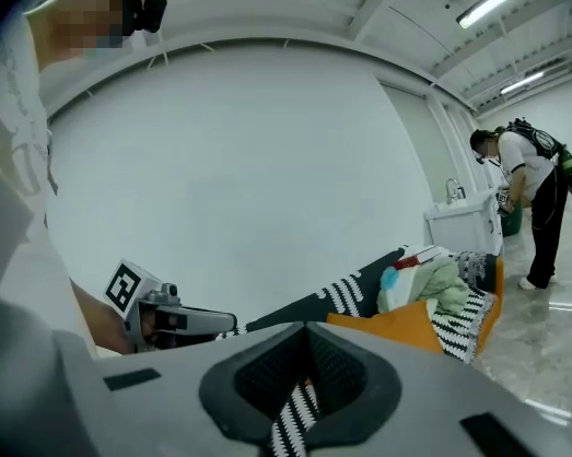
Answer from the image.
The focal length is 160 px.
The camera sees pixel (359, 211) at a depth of 100.2 centimeters.
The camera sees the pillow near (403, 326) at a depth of 45.0 centimeters.
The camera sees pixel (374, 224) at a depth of 101.5 centimeters.
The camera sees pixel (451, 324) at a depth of 43.2 centimeters.
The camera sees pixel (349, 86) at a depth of 117.2 centimeters.
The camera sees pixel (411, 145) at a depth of 123.1 centimeters.
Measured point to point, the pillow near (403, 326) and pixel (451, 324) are 28.3 centimeters apart.
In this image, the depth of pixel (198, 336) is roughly 18.5 centimeters.
